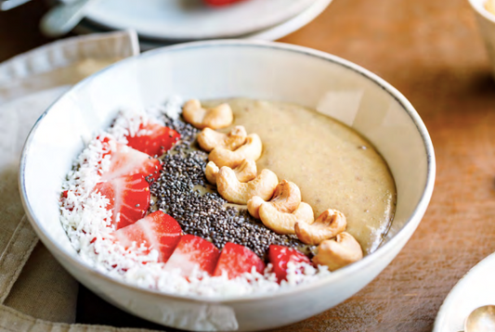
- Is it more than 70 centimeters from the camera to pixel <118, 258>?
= no
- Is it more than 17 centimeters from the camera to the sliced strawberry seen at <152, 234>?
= yes
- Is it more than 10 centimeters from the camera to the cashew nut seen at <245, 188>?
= yes
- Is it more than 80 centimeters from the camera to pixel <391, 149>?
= no
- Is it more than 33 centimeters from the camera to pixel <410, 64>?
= yes
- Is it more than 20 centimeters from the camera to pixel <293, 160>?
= yes
